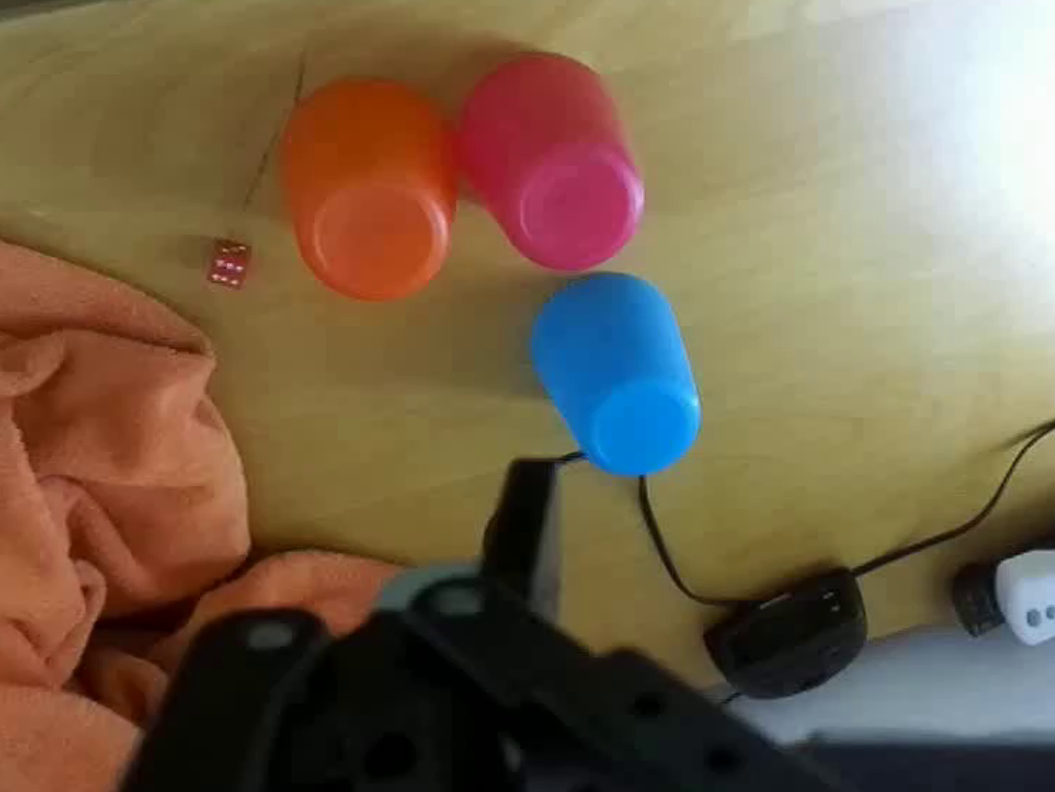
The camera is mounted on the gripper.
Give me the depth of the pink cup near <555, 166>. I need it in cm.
approx. 39.0 cm
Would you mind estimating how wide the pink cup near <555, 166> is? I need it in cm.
approx. 6.6 cm
